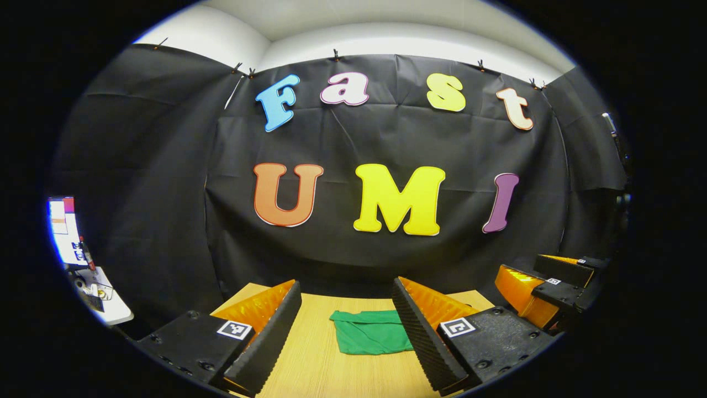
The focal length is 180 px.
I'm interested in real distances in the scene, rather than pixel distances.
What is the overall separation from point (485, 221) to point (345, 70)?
102.9 centimetres

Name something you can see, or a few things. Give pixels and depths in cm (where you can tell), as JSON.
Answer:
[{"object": "wooden table", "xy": [315, 365]}, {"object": "black cloth wall", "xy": [166, 193]}, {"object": "green shirt", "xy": [370, 331], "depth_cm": 39.5}]

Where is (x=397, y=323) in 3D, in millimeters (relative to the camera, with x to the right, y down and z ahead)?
(147, 442, 426)

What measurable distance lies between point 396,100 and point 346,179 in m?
0.464

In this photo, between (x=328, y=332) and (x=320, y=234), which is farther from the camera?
(x=320, y=234)

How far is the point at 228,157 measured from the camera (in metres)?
0.650

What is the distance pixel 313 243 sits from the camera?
2.220ft

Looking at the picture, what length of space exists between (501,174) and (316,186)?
0.800 meters

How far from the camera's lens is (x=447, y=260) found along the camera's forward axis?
25.59 inches

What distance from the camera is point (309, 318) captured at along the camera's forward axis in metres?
0.455

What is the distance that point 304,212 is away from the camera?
26.75 inches

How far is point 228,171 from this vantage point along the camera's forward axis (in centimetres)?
65.1

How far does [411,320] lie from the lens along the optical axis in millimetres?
79

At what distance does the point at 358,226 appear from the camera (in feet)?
2.208

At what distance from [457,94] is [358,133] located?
576mm

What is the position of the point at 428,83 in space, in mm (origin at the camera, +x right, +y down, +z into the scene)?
(370, -652, 615)

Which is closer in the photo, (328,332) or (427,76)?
(328,332)
